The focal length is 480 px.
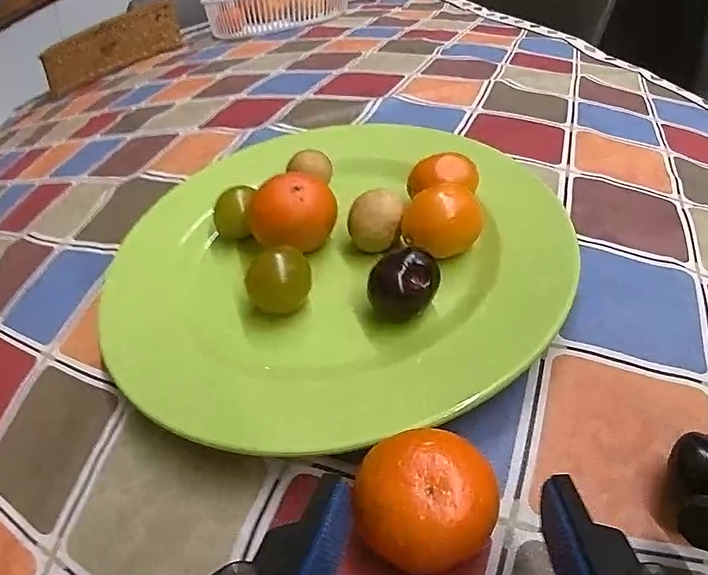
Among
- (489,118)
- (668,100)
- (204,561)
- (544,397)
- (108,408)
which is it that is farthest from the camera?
(668,100)

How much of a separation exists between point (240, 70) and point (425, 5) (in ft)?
1.437

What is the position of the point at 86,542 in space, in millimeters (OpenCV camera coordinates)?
(-106, 87, 139)

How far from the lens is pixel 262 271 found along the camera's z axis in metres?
0.189

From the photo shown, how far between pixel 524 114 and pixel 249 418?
317 mm

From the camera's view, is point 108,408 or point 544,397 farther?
point 108,408

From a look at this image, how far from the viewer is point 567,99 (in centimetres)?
37.8

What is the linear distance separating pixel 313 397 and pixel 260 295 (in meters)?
0.052

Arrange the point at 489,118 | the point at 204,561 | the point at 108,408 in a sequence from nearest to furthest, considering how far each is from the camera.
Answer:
1. the point at 204,561
2. the point at 108,408
3. the point at 489,118

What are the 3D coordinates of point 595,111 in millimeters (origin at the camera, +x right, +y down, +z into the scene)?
(198, -161, 356)

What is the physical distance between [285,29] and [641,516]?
780 mm

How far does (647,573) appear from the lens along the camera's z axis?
5.9 cm

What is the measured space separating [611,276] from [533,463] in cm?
11.0

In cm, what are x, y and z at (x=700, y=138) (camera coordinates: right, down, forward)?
(29.4, -14.8, 32.7)

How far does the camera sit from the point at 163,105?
474 millimetres

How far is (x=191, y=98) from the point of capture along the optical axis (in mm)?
470

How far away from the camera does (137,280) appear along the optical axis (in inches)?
8.50

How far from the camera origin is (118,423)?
0.581 ft

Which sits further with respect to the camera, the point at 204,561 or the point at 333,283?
the point at 333,283

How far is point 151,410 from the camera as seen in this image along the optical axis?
0.154 meters

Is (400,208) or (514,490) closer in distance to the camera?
(514,490)

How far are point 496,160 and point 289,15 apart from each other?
625 mm

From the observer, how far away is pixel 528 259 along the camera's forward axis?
7.61 inches
